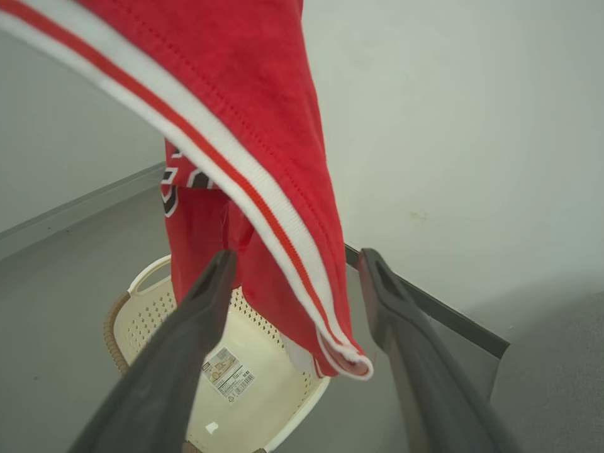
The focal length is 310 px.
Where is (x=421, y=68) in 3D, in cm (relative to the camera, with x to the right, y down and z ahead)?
(17.5, -23.1, 45.7)

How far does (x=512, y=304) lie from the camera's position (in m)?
0.52

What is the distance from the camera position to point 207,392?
1.520 feet

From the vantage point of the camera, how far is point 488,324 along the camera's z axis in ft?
1.86

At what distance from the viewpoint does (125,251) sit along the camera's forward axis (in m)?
0.69

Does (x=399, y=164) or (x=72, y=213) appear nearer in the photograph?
(x=399, y=164)

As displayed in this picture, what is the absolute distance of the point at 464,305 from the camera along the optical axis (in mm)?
586

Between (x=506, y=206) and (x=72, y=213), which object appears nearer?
(x=506, y=206)

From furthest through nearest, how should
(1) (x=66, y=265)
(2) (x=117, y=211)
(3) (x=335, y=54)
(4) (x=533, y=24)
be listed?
1. (2) (x=117, y=211)
2. (1) (x=66, y=265)
3. (3) (x=335, y=54)
4. (4) (x=533, y=24)

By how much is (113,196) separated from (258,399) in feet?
1.98

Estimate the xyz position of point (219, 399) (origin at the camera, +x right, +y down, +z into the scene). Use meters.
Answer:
(-0.128, 0.269, 0.458)

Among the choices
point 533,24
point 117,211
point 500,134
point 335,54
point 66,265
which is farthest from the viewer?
point 117,211

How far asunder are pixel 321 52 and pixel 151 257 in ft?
1.77

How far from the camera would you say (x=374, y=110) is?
53.7 centimetres

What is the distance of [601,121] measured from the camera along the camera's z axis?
1.127 ft

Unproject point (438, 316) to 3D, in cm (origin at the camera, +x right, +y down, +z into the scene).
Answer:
(28.9, 19.0, 62.7)

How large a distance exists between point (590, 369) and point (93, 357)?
71.0cm

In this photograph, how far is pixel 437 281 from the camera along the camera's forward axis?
606 mm

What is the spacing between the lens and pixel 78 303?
0.59 meters

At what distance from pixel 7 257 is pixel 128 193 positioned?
281 millimetres

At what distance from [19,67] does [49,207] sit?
0.917ft

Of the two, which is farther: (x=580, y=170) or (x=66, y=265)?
(x=66, y=265)

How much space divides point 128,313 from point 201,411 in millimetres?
181
